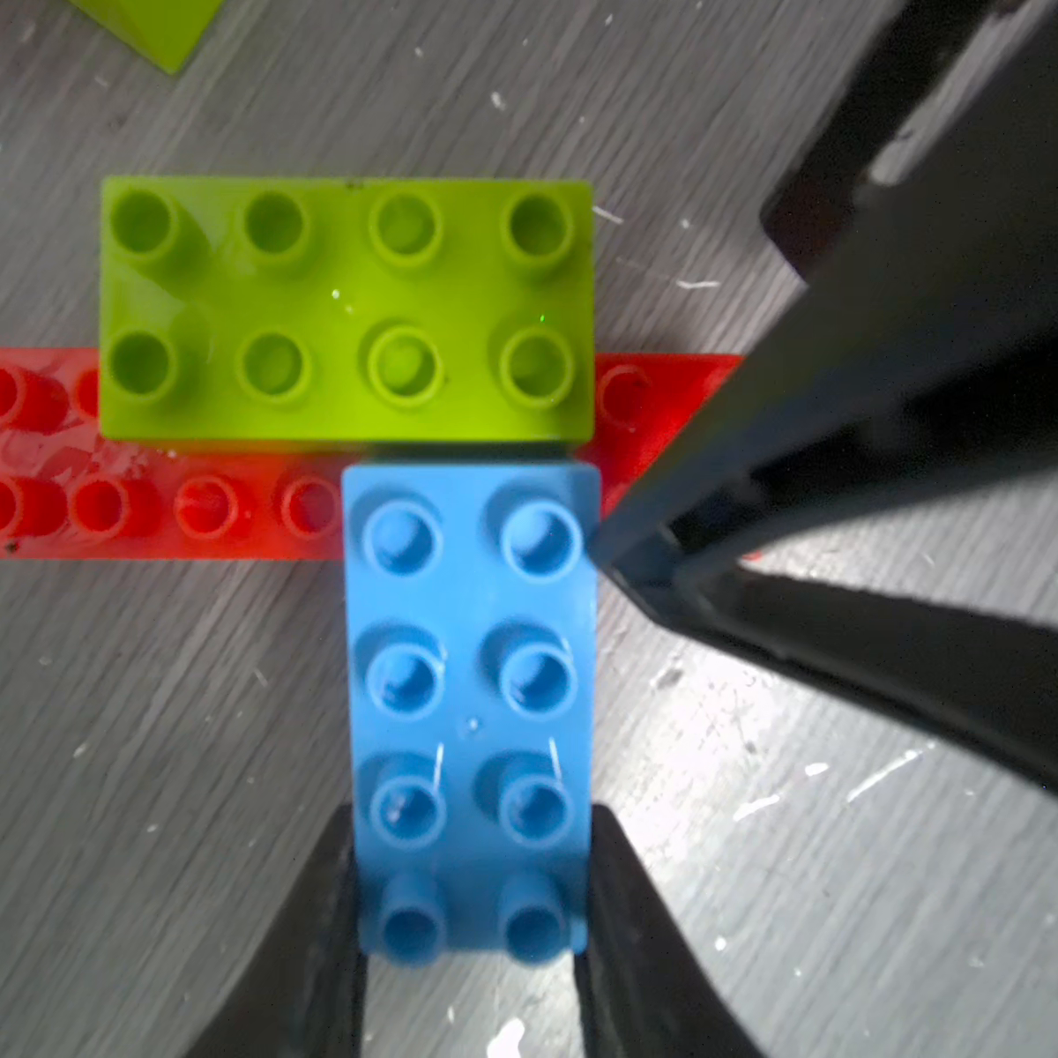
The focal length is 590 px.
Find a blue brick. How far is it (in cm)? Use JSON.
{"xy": [473, 582], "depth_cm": 7.5}
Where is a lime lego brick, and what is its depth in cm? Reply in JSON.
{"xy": [349, 314], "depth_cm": 7.4}
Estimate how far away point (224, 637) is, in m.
0.11
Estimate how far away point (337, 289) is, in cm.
7.4
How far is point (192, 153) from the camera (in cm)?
11.4
